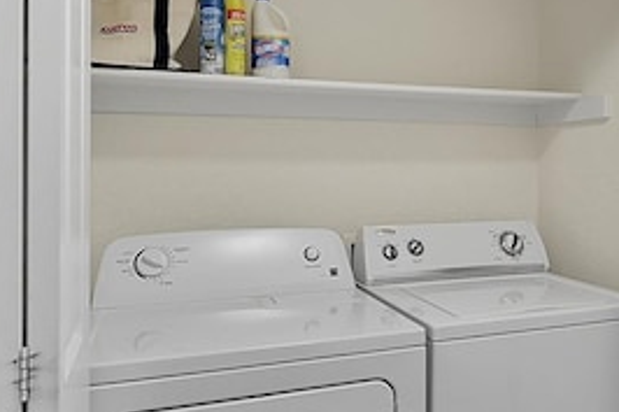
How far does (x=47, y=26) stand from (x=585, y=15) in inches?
75.3

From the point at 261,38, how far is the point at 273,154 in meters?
0.39

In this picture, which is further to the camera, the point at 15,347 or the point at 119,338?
the point at 119,338

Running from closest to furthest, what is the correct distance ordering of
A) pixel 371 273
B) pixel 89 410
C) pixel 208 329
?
pixel 89 410 < pixel 208 329 < pixel 371 273

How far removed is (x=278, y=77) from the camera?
2073 millimetres

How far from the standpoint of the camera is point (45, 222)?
3.20 ft

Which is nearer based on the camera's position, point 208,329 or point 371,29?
point 208,329

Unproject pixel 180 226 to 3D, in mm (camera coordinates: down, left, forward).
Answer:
(62, 387, 2237)

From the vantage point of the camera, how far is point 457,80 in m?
2.52

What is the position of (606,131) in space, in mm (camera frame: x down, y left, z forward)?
(-247, -986, 2138)

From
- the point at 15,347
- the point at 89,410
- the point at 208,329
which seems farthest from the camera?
the point at 208,329

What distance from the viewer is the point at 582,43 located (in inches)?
90.1

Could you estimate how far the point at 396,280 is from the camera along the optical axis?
2.25m

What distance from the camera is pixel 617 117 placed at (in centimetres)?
208

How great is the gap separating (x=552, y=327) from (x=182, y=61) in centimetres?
136

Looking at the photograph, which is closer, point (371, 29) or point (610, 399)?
point (610, 399)

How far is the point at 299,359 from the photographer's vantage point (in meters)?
1.56

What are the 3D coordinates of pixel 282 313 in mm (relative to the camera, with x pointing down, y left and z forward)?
(283, 59, 1874)

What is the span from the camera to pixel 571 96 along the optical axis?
224 cm

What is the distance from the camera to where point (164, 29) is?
204 cm

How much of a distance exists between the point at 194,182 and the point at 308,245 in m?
0.41

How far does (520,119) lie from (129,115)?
1397 mm

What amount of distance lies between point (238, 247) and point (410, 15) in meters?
1.06
